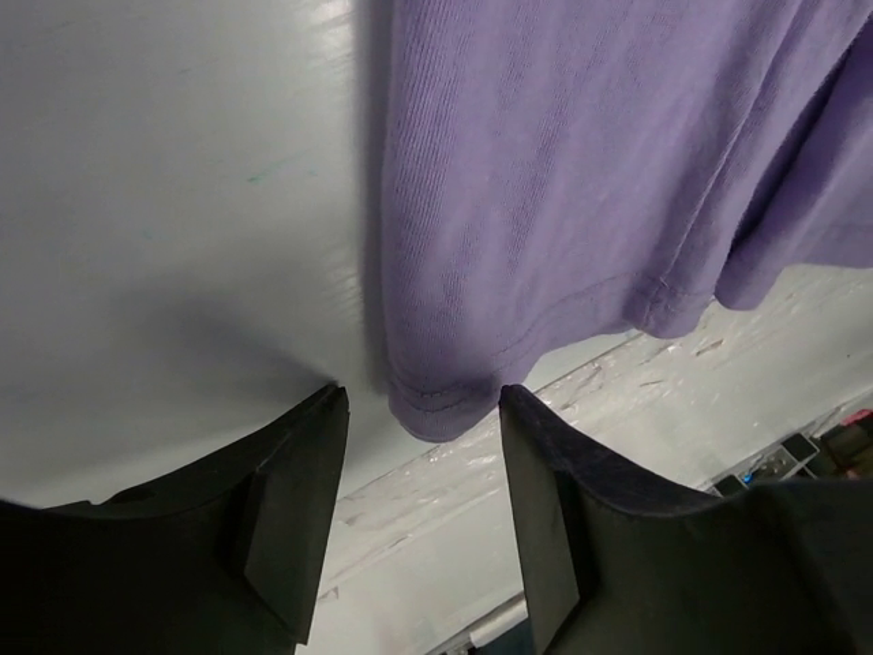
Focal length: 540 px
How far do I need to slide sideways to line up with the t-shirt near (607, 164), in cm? right: 4.6 cm
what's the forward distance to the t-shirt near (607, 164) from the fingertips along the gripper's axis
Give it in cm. 3.0 cm
